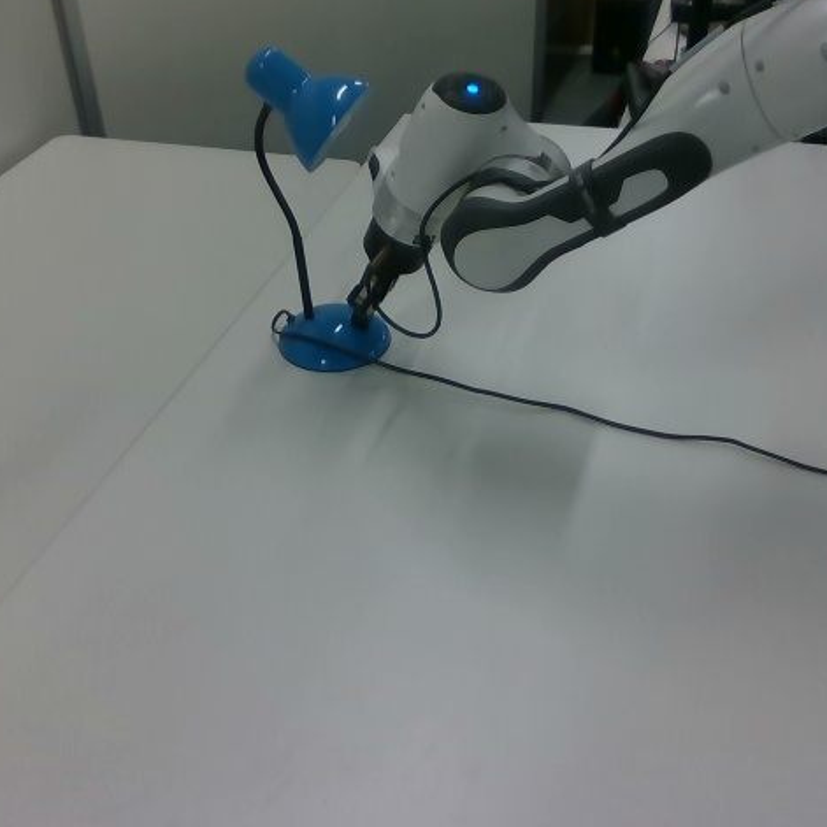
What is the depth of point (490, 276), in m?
1.010
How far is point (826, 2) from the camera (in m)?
0.837
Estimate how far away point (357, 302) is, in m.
1.203
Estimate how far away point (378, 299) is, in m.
1.249
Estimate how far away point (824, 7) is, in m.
0.836
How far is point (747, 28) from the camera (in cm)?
87.9
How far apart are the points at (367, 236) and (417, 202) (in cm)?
10.3
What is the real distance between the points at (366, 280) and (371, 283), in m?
0.007
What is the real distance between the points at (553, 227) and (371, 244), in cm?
26.4
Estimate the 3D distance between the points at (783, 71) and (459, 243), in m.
0.308
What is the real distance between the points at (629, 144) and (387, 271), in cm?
34.0
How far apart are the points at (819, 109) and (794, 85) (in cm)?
3.0
